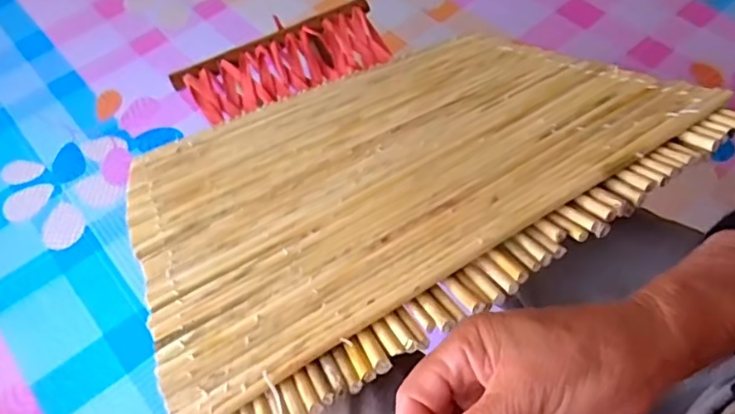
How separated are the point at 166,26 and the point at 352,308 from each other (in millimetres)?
1011

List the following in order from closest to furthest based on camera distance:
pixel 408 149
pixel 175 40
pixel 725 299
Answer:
1. pixel 725 299
2. pixel 408 149
3. pixel 175 40

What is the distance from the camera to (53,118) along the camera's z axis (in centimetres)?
110.2

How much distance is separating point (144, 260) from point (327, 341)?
223mm

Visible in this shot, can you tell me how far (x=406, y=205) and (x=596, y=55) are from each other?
0.744 meters

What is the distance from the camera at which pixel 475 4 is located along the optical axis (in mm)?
1202

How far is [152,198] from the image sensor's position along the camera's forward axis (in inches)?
24.26

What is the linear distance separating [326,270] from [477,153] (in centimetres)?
16.4

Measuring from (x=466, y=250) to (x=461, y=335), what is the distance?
142mm

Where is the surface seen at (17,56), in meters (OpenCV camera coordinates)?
(-0.661, -0.286, 1.197)

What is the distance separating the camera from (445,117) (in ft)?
1.911

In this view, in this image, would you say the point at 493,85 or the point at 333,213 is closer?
the point at 333,213

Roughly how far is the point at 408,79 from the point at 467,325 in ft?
1.509

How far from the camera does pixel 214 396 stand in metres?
0.385

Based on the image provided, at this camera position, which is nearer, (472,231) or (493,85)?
(472,231)

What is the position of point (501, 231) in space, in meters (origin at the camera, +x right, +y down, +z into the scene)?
(0.092, 0.017, 0.413)

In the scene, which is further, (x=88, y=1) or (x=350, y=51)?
(x=88, y=1)

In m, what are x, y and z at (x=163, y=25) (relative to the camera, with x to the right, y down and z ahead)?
(-0.402, -0.360, 1.240)

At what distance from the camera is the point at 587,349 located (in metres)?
0.245

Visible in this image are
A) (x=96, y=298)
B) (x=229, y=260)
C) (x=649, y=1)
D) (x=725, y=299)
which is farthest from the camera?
(x=649, y=1)

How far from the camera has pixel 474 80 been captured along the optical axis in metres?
0.628

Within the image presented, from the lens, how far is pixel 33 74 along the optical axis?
3.834 feet

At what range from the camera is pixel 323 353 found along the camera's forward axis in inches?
15.27
